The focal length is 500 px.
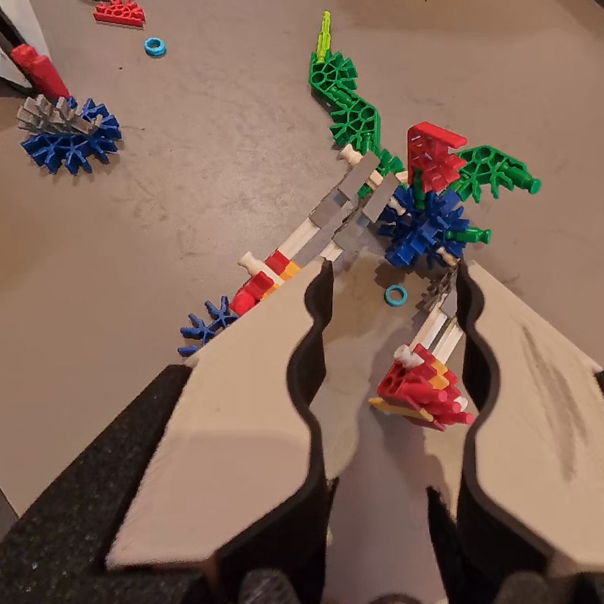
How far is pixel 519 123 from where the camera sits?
9.77 inches

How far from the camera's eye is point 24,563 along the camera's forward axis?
0.068 metres

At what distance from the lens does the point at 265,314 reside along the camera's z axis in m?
0.112

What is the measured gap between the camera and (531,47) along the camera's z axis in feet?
0.887

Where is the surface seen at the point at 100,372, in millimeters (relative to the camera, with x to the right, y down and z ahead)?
(-72, 27, 204)

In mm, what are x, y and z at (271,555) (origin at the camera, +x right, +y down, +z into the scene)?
(-3, 35, 69)

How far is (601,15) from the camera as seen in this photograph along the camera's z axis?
0.920ft

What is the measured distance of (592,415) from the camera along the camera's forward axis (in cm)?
7.5

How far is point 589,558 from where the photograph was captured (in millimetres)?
56

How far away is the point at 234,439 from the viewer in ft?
0.267

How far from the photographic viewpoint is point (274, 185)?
0.775ft

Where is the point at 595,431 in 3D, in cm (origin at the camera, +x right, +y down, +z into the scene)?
(4.8, 2.1, 7.2)
